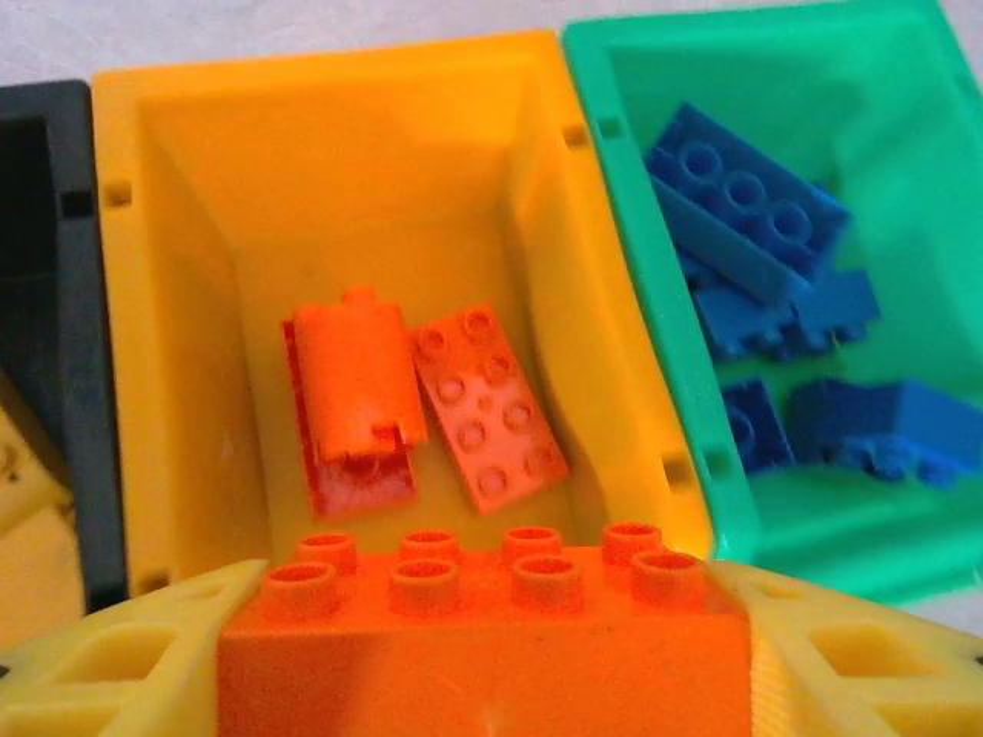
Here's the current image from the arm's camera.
Prompt: The orange studded plastic brick near (493, 423) — depth in cm?
Response: 19.0cm

Prompt: The length of the orange studded plastic brick near (493, 423) is what in cm?
Response: 6.2cm

Prompt: need width of the orange studded plastic brick near (493, 423)
Give it in cm.
Response: 3.1cm

Prompt: How much is the distance from the yellow bin near (427, 172) to the orange studded plastic brick near (493, 423) in cm?
Response: 8.4cm

Prompt: How far is the yellow bin near (427, 172) from where the picture was taken in cm?
Response: 19.7cm

